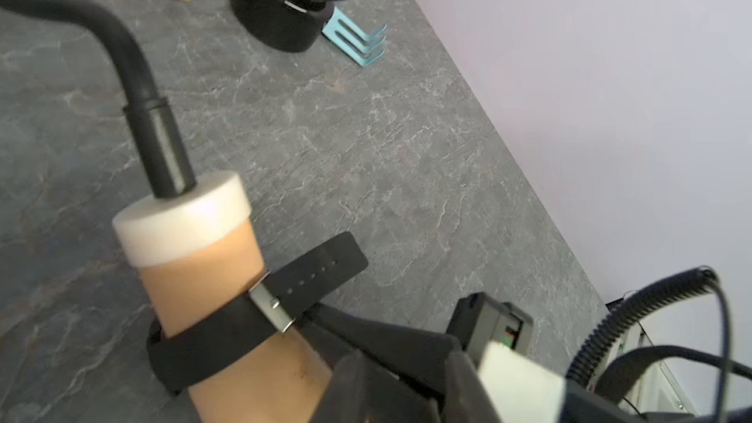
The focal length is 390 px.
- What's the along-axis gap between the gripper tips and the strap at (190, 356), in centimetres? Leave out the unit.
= 4.1
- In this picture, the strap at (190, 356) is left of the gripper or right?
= left
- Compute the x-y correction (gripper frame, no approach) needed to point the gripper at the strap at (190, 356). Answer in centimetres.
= 8.0 left; 4.7 down
